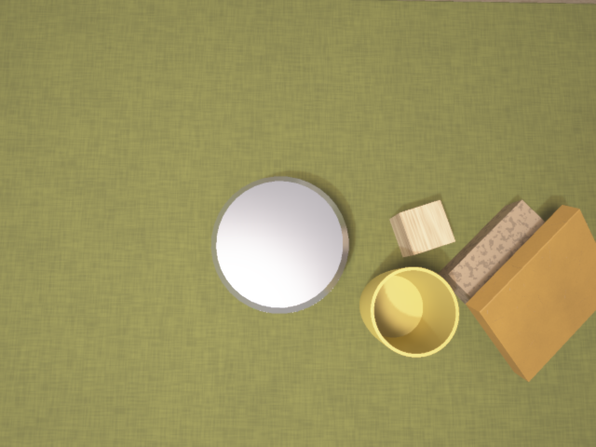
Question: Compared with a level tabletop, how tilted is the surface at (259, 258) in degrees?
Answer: 0

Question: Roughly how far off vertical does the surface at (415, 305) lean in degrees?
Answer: 90

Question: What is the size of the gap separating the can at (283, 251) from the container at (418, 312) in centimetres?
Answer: 1.8

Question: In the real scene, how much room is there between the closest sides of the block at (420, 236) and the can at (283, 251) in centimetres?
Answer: 3.5

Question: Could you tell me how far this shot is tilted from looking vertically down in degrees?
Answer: 8

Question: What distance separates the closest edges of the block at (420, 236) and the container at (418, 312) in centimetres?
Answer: 1.1

